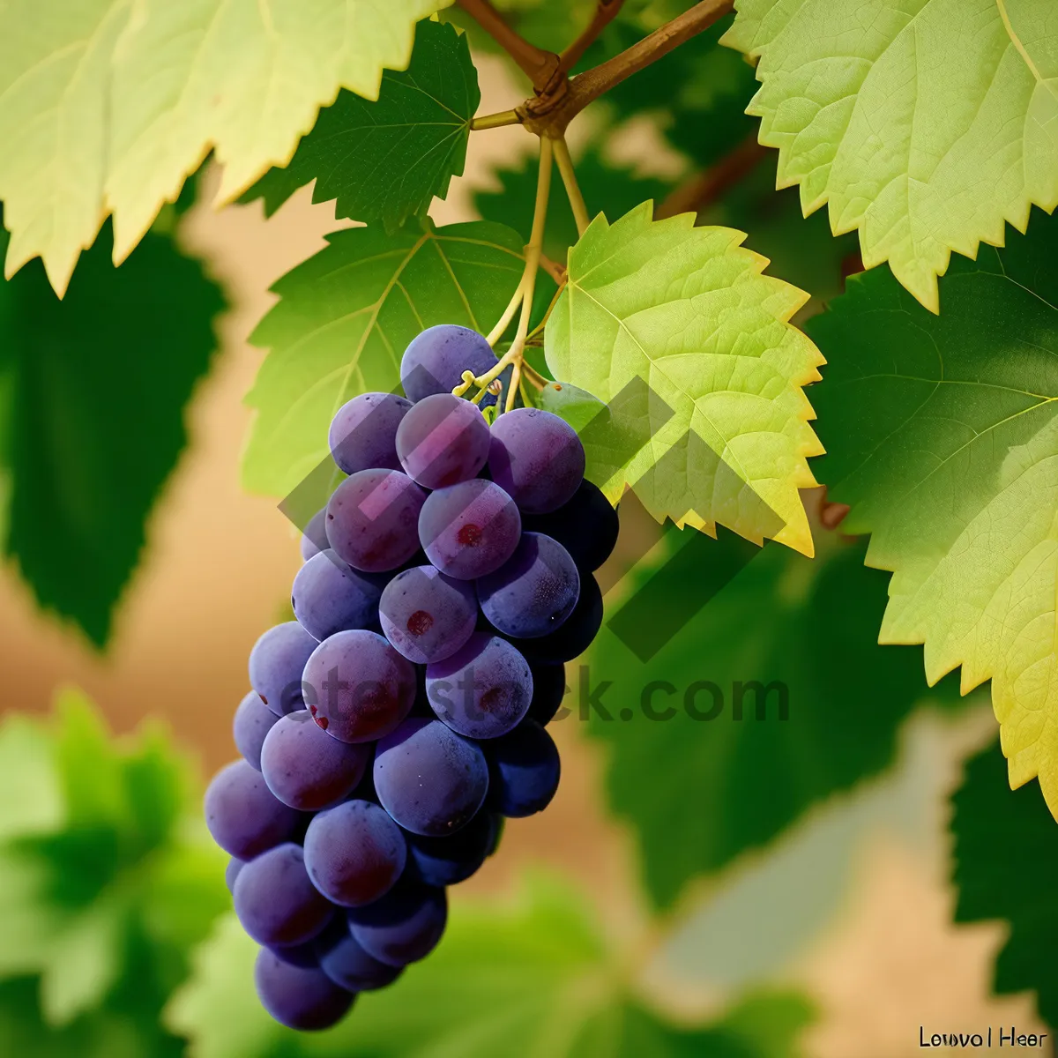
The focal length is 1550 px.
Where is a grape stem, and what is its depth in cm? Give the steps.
Pixel: (517, 297)
Opposite edges: (480, 401), (549, 138)
Size in pixels = √((549 − 480)² + (401 − 138)²) = 272 px
True size ≈ 4.8 cm
Depth = focal length × true size ÷ size in pixels = 1550 × 4.8 ÷ 272 = 27.4 cm
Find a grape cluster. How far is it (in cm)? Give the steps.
Pixel: (406, 681)
Opposite edges: (295, 1024), (486, 342)
Size in pixels = √((486 − 295)² + (1024 − 342)²) = 708 px
True size ≈ 11.5 cm
Depth = focal length × true size ÷ size in pixels = 1550 × 11.5 ÷ 708 = 25.2 cm
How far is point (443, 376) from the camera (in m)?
0.255
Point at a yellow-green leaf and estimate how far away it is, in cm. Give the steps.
Pixel: (694, 370)
Opposite edges: (602, 218), (802, 551)
Size in pixels = √((802 − 602)² + (551 − 218)²) = 388 px
True size ≈ 6.4 cm
Depth = focal length × true size ÷ size in pixels = 1550 × 6.4 ÷ 388 = 25.6 cm
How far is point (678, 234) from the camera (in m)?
0.261
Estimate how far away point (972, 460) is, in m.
0.268
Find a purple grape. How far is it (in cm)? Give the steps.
Pixel: (429, 777)
Opposite edges: (388, 735), (470, 819)
Size in pixels = √((470 − 388)² + (819 − 735)²) = 117 px
True size ≈ 1.9 cm
Depth = focal length × true size ÷ size in pixels = 1550 × 1.9 ÷ 117 = 25.2 cm
